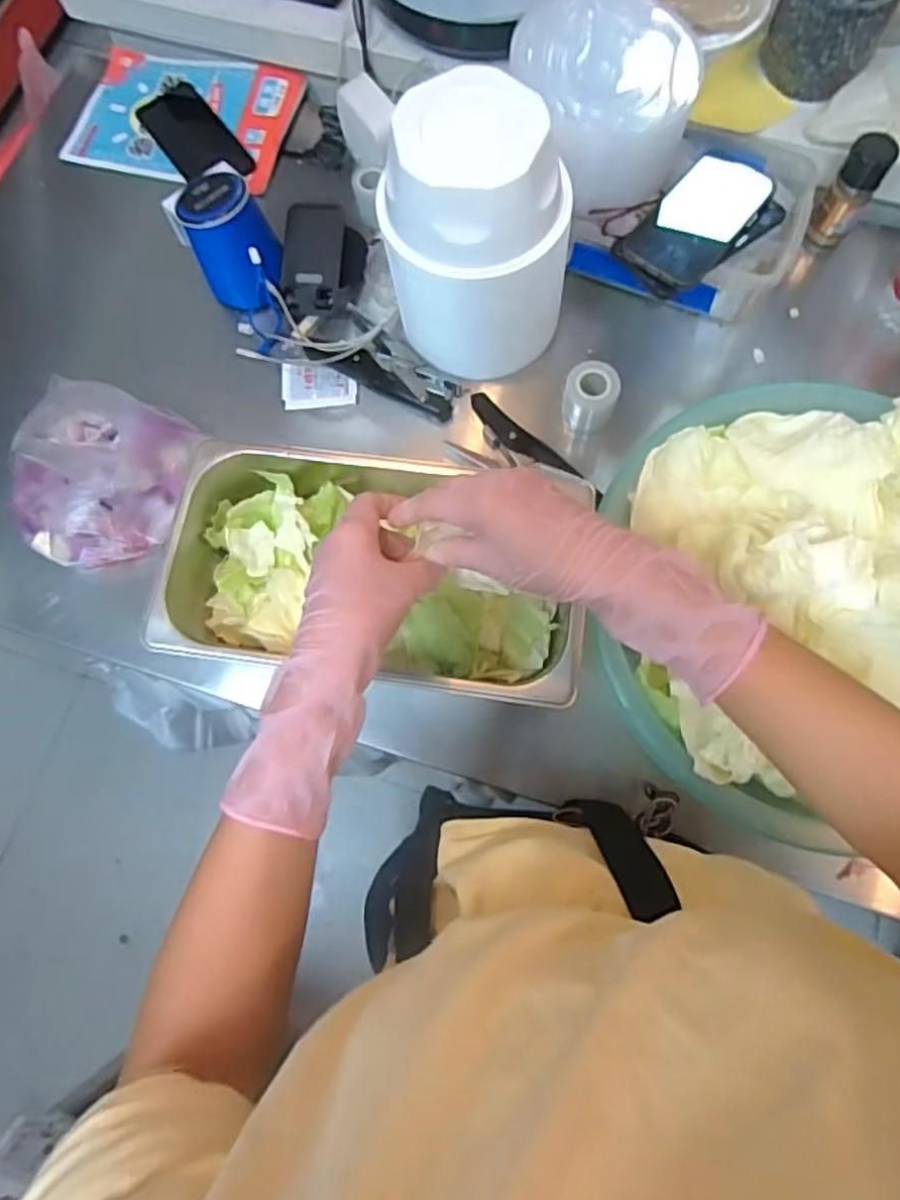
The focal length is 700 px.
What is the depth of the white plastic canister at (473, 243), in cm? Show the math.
Endpoints: (443, 72), (514, 374)
True size ~ 27.7 cm
Apparent size = sqrt((514 - 443)**2 + (374 - 72)**2) = 310 px
Depth = focal length * true size / apparent size = 700 * 27.7 / 310 = 62.5 cm
